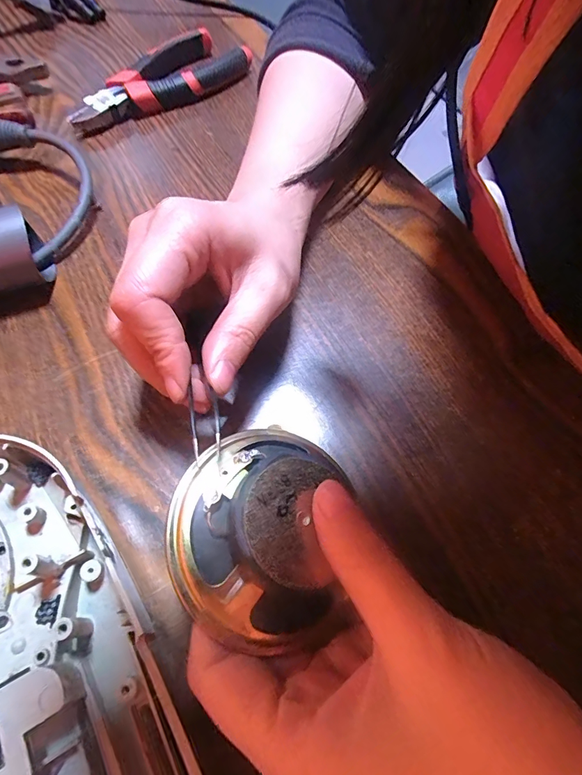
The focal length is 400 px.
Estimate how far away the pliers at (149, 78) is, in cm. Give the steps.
Edges: (70, 125), (246, 46)
True size across the line of sight: about 15.1 cm
Size in the image = sqrt((246 - 70)^2 + (125 - 46)^2) = 193 px
Distance = focal length * true size / size in the image = 400 * 15.1 / 193 = 31.3 cm
